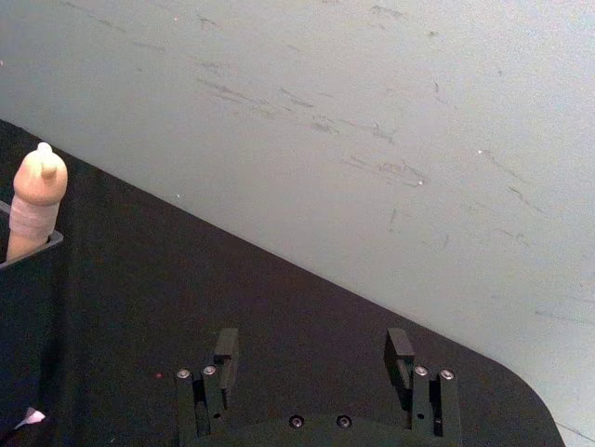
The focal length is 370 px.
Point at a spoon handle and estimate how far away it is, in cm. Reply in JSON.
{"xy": [37, 197], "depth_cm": 13.7}
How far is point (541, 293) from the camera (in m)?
0.390
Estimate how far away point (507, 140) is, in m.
0.346
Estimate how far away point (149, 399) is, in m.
0.248
